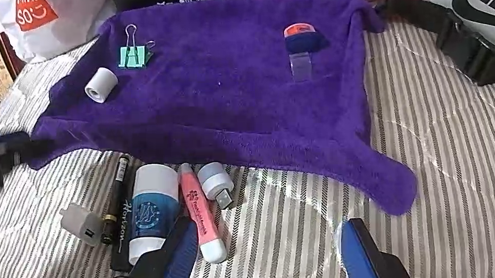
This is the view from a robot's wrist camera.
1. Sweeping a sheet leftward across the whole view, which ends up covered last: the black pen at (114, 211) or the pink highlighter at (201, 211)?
the black pen
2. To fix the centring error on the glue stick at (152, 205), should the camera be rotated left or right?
left
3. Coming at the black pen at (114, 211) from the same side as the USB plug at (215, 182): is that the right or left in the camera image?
right
